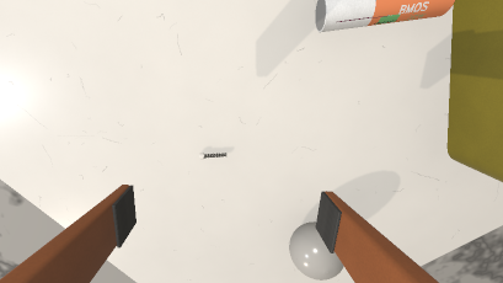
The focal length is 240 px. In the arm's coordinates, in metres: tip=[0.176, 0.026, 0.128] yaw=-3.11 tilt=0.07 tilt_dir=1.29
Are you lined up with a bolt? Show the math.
Bolt: pixel (212, 155)
Where the gripper would land: (229, 164)
Error right in the image ≈ -0.013 m
Error up in the image ≈ 0.008 m
Image right, in the arm's axes = (cos(yaw), sin(yaw)) = (cos(-3.11), sin(-3.11)) = (-1.000, -0.032)
Image up, in the arm's axes = (-sin(yaw), cos(yaw)) = (0.032, -1.000)
Move = error right × image right + error up × image up = -0.013 × (-1.000, -0.032) + 0.008 × (0.032, -1.000) = (0.013, -0.008) m
New position = tip + move = (0.176, 0.026) + (0.013, -0.008) = (0.189, 0.018) m
Length of the move = √(0.013² + (-0.008)²) = 0.015 m
Lined up (within 0.02 m)? 0.015 < 0.02, so yes
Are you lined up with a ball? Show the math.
Ball: pixel (312, 254)
Where the gripper would land: (229, 164)
Error right in the image ≈ 0.059 m
Error up in the image ≈ -0.048 m
Image right, in the arm's axes = (cos(yaw), sin(yaw)) = (cos(-3.11), sin(-3.11)) = (-1.000, -0.032)
Image up, in the arm's axes = (-sin(yaw), cos(yaw)) = (0.032, -1.000)
Move = error right × image right + error up × image up = 0.059 × (-1.000, -0.032) + (-0.048) × (0.032, -1.000) = (-0.061, 0.046) m
New position = tip + move = (0.176, 0.026) + (-0.061, 0.046) = (0.115, 0.072) m
Length of the move = √((-0.061)² + 0.046²) = 0.076 m
Lined up (within 0.02 m)? 0.076 ≥ 0.02, so no
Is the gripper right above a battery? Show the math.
Battery: pixel (385, 4)
Where the gripper would land: (229, 164)
Error right in the image ≈ 0.076 m
Error up in the image ≈ 0.101 m
Image right, in the arm's axes = (cos(yaw), sin(yaw)) = (cos(-3.11), sin(-3.11)) = (-1.000, -0.032)
Image up, in the arm's axes = (-sin(yaw), cos(yaw)) = (0.032, -1.000)
Move = error right × image right + error up × image up = 0.076 × (-1.000, -0.032) + 0.101 × (0.032, -1.000) = (-0.073, -0.103) m
New position = tip + move = (0.176, 0.026) + (-0.073, -0.103) = (0.103, -0.077) m
Length of the move = √((-0.073)² + (-0.103)²) = 0.126 m
Lined up (within 0.02 m)? 0.126 ≥ 0.02, so no
